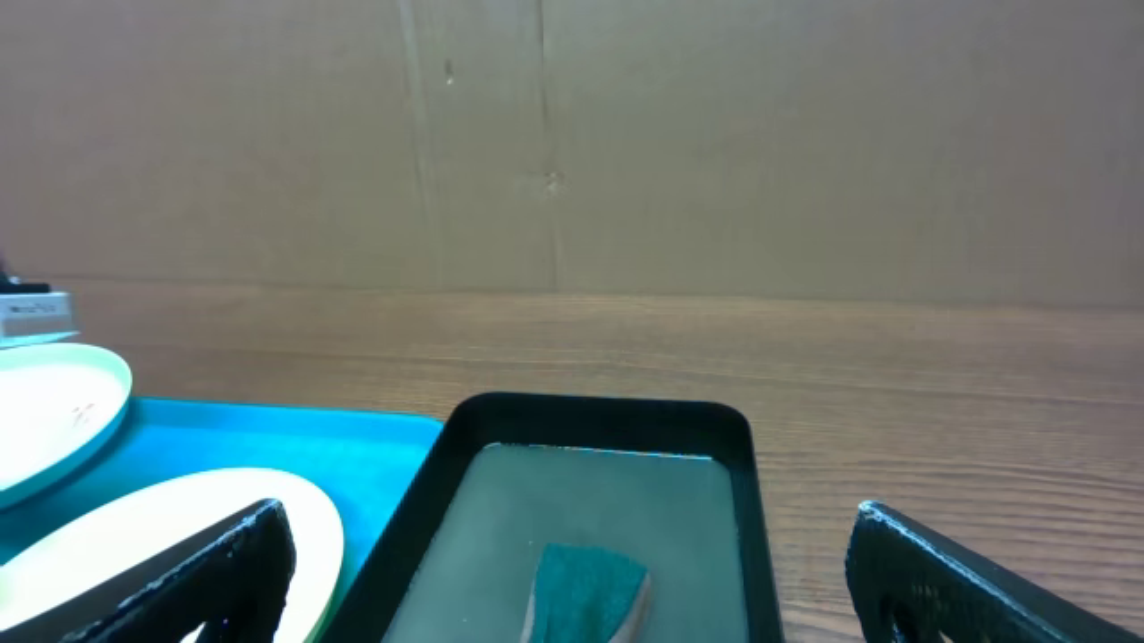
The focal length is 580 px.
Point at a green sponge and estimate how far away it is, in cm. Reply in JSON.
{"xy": [590, 599], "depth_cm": 25.9}
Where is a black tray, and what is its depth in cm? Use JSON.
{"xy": [497, 418], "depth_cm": 39.3}
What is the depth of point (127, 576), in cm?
6.7
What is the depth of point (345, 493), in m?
0.369
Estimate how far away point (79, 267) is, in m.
0.785
